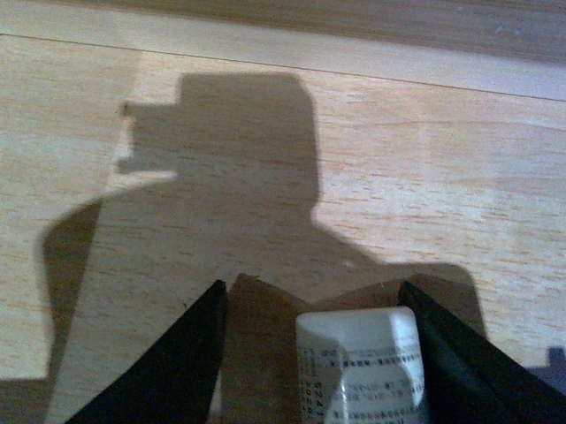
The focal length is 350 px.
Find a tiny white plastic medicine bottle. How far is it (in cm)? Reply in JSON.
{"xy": [361, 358], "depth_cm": 7.7}
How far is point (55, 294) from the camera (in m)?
0.103
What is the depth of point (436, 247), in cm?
10.9
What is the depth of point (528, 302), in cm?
10.5
